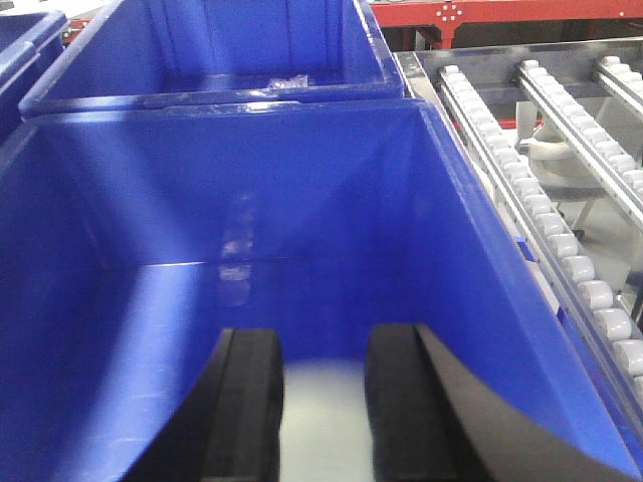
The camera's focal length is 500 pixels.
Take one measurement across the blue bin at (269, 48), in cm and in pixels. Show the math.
Real span ~ 34.1 cm
Edges: (60, 59), (384, 42)
Span in pixels = sqrt((384 - 60)**2 + (59 - 42)**2) = 324 px
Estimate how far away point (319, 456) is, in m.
0.35
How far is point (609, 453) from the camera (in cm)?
19.6
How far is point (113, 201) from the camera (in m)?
0.47
